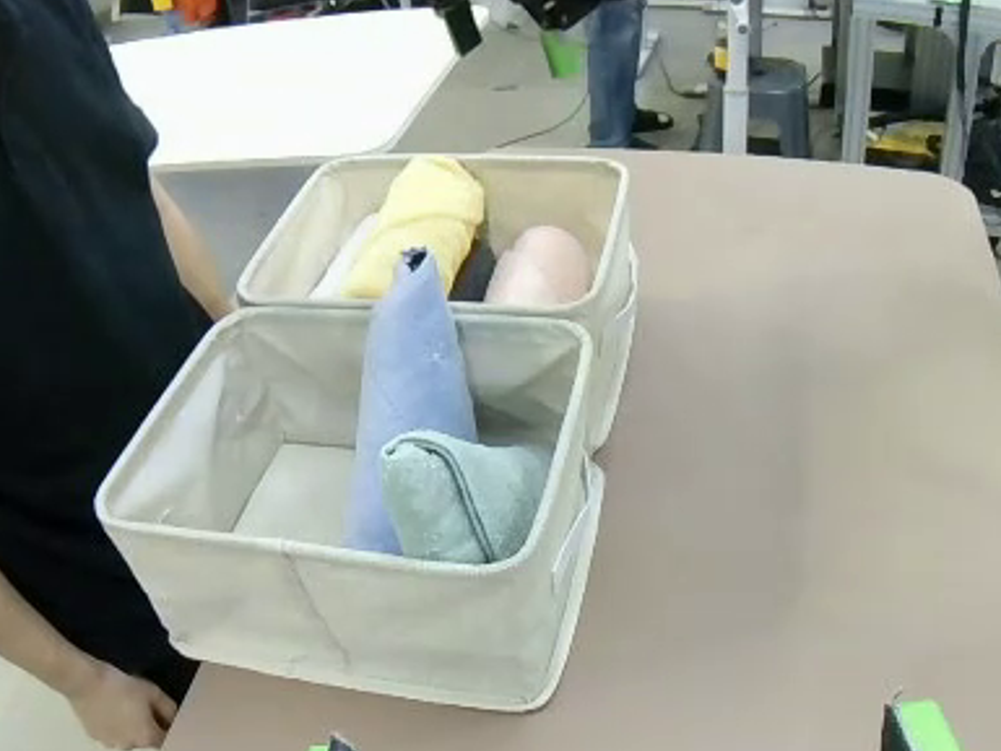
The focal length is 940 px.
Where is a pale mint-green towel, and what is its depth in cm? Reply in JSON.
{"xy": [461, 500], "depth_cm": 48.6}
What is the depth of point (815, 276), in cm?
86.6
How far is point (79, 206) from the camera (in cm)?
63.5
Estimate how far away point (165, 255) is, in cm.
76.9
